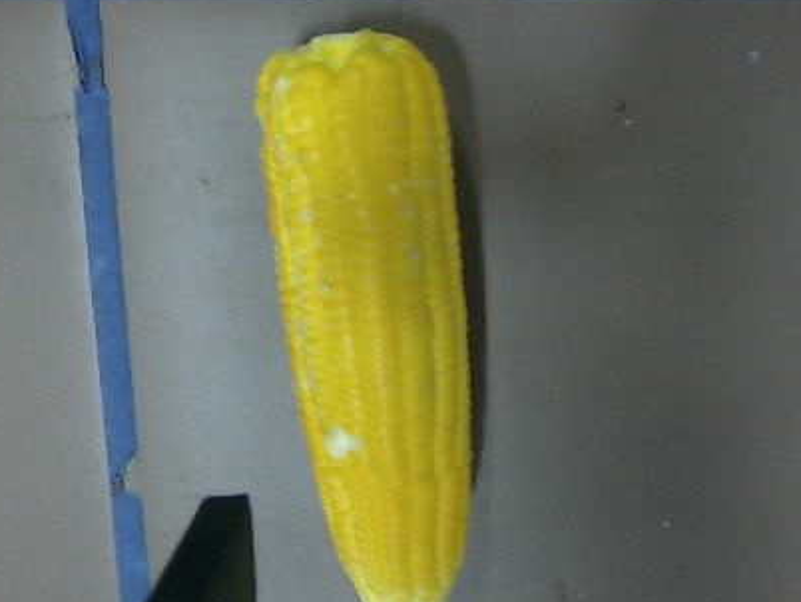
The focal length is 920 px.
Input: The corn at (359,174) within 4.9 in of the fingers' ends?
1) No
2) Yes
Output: 2)
